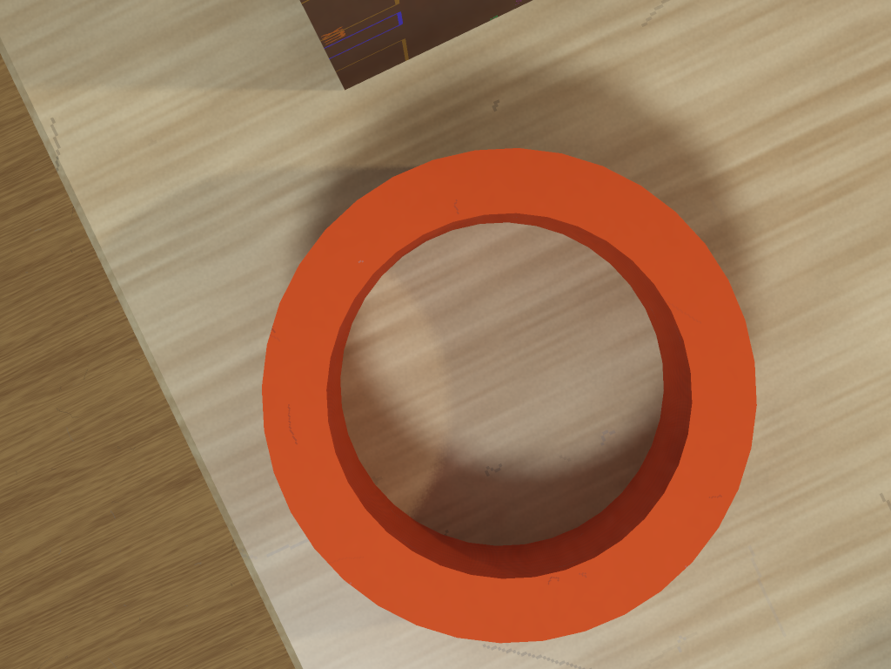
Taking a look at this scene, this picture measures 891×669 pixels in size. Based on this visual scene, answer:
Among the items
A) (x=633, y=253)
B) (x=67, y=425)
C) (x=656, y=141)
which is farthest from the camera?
(x=67, y=425)

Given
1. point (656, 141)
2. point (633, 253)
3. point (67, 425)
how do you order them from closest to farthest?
point (633, 253), point (656, 141), point (67, 425)

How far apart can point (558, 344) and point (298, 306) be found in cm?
7.5

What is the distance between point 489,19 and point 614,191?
0.218 feet

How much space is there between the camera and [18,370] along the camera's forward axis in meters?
1.190

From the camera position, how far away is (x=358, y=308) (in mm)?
405

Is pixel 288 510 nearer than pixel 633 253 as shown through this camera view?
No

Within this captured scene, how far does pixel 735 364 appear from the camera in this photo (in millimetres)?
366

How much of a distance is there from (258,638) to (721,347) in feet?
2.861

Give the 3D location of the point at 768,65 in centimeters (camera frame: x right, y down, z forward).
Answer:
(7.6, -6.3, 41.2)

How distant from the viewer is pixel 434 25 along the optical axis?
1.243ft

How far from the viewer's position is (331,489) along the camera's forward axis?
1.202 ft

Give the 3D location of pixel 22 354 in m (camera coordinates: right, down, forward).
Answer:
(-0.286, 0.013, 1.189)

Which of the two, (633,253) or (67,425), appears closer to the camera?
(633,253)

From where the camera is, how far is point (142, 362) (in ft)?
3.902

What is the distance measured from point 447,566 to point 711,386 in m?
0.067

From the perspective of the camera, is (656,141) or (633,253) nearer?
(633,253)

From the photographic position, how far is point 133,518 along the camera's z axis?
3.910 feet

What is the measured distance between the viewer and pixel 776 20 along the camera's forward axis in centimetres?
41.2

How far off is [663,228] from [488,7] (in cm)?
6.6

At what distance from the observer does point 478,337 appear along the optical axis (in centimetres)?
41.4

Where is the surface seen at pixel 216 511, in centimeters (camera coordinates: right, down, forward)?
(-15.5, 12.0, 119.2)

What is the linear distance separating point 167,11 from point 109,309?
2.610 ft
